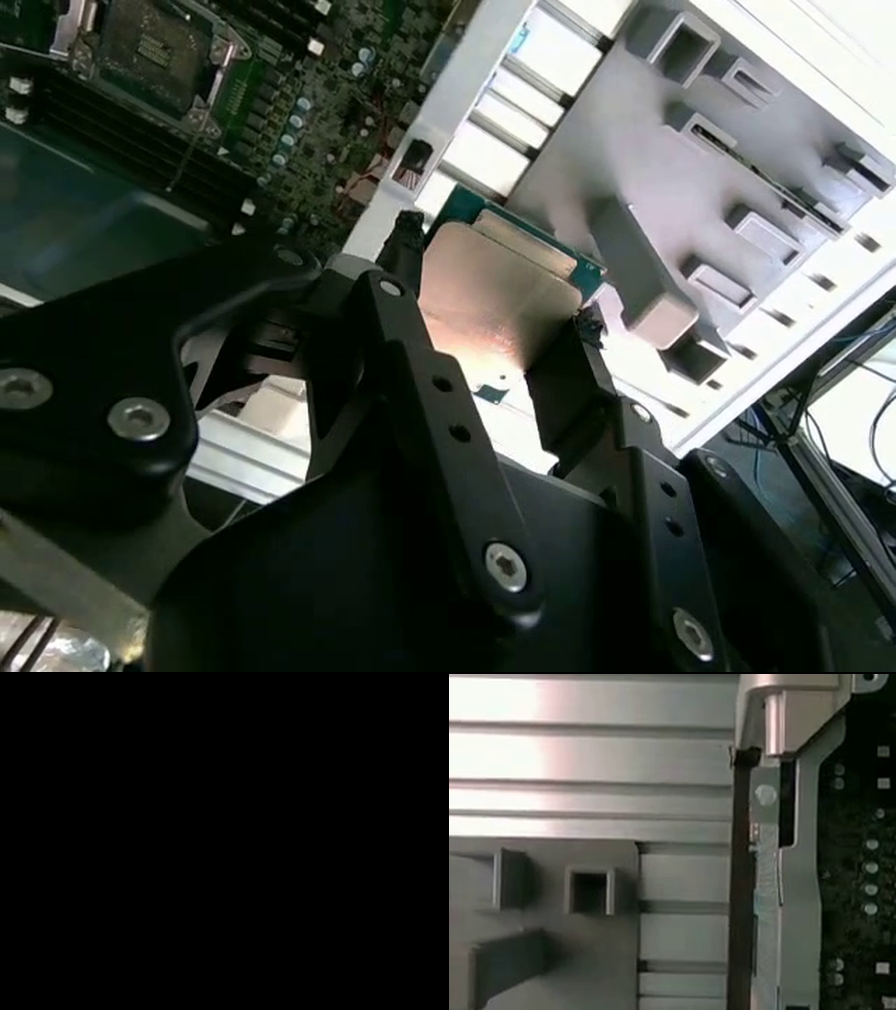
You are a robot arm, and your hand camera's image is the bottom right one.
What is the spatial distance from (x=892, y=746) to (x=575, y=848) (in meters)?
0.217

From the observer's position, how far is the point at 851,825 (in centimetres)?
39.0

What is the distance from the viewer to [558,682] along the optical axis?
433 millimetres

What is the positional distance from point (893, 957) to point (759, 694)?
0.209 metres

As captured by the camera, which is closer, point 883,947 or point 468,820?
point 883,947

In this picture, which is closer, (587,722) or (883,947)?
(883,947)

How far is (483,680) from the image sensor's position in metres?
0.436

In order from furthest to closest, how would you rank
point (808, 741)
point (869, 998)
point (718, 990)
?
point (718, 990), point (869, 998), point (808, 741)

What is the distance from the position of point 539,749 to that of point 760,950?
0.210 metres

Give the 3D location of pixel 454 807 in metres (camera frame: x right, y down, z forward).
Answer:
(-0.149, -0.023, 0.430)

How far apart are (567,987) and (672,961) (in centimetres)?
7.2

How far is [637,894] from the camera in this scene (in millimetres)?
413

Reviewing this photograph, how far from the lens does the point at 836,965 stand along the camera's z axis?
37.9cm

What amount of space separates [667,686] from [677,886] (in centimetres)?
13.8

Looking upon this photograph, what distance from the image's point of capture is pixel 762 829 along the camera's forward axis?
0.351 m

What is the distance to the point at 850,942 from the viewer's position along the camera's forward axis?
385 mm

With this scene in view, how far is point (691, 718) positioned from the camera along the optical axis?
1.396ft

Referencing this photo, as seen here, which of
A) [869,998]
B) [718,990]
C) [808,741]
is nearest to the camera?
[808,741]

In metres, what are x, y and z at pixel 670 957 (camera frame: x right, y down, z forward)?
(-0.001, 0.078, 0.413)

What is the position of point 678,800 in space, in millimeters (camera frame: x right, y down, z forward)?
(5, -28, 422)

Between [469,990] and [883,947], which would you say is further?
[883,947]

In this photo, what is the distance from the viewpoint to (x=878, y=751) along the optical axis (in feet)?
1.242

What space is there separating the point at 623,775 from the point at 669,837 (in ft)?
0.174
